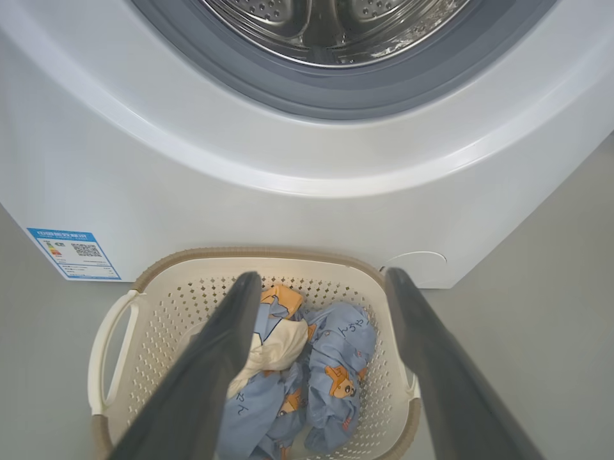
[request] Say whether the point at (233, 187) is located less than 500mm from the camera that shot this. Return a boolean.
[reply] true
[request] Which of the two, the point at (590, 93) or the point at (351, 328), is further from the camera? Tell me briefly.
[reply] The point at (351, 328) is the more distant one.
[request] Would you say the point at (252, 370) is behind the point at (599, 22), depth-wise, from the camera's view? Return a boolean.
[reply] true
[request] Is the separation between the point at (327, 184) and the camera under 100mm? Return a boolean.
[reply] false
[request] In this picture, how far from the camera is the point at (291, 273)? Tell me briefly.
[reply] Roughly 352mm.
[request] Q: distance between the point at (233, 187) and the point at (590, 93)? Tell me briefly.
[reply] Just about 290mm.
[request] Give the 3D distance separating the point at (327, 184) and the point at (351, 328). Tell me briefly.
[reply] About 146mm.
